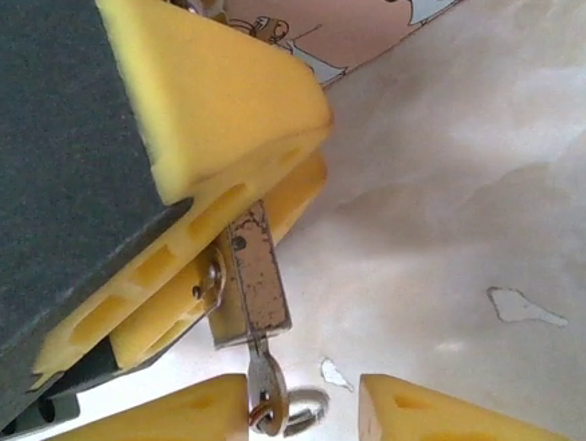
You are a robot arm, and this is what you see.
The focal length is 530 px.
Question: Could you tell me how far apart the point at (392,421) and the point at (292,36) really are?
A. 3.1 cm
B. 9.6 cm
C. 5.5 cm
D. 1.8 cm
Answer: B

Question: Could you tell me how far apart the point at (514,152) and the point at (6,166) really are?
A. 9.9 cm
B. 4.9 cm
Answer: A

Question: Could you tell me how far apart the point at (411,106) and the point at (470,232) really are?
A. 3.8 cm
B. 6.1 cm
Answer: A

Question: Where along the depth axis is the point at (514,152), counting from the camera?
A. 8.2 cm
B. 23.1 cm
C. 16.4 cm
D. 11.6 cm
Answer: D

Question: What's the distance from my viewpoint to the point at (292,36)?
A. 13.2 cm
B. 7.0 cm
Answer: A

